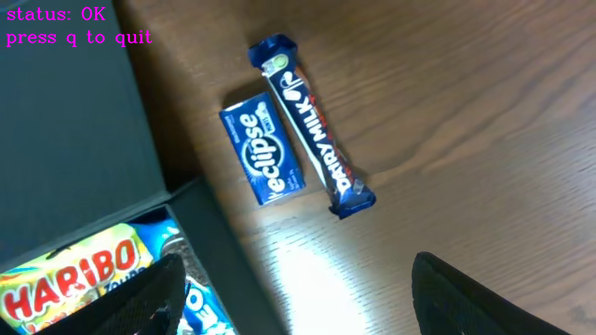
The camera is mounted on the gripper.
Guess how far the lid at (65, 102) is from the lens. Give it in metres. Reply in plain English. I'd estimate 0.190 meters.
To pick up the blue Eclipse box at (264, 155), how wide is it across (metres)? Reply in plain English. 0.038 meters
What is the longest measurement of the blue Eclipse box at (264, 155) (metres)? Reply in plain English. I'd say 0.075 meters.
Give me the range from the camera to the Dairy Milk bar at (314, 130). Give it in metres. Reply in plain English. That's 0.215 meters.
